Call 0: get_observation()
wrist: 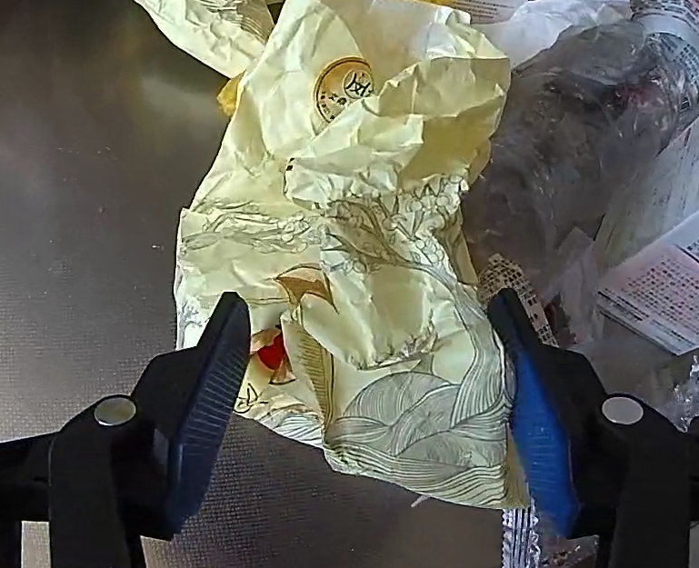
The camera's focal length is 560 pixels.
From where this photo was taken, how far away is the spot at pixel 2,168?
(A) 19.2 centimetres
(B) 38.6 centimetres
A
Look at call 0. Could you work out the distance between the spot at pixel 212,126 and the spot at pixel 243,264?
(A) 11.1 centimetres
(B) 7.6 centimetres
A
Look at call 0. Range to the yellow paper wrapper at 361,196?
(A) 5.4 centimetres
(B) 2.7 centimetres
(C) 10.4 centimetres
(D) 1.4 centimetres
C
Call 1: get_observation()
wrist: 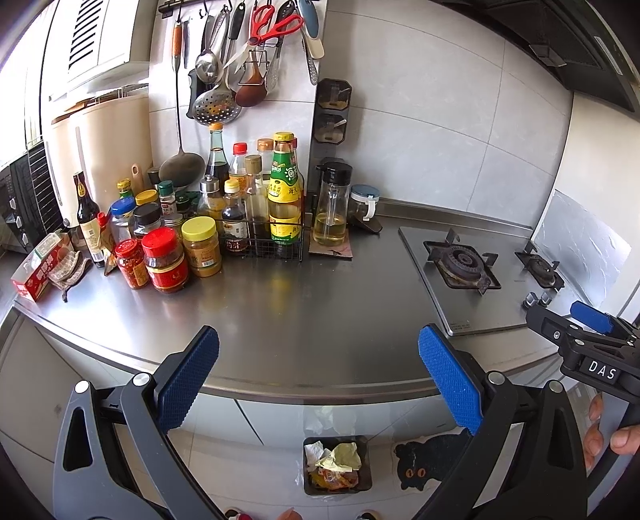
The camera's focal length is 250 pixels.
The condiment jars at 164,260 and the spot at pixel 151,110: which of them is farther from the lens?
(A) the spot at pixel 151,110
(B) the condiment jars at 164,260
A
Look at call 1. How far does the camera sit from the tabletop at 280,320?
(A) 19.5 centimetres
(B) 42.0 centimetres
B
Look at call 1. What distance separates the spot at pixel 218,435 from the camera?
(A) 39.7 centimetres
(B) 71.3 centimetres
B
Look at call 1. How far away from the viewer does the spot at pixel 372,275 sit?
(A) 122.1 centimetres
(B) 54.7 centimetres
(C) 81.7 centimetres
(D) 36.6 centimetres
B
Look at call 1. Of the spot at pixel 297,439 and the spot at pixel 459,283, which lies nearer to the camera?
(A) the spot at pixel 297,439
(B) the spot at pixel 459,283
B
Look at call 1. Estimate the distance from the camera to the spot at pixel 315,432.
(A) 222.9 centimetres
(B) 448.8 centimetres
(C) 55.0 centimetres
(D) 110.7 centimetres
C
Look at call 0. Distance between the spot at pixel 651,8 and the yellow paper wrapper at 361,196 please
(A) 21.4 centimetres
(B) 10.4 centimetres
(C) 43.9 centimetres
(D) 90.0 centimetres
A
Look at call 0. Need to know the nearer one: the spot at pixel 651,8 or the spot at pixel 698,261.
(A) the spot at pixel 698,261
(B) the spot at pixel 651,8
A
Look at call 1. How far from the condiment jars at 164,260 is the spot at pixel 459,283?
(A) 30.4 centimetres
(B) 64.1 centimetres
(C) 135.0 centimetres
B
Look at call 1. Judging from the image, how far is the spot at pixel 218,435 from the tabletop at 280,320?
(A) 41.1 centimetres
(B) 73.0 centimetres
B
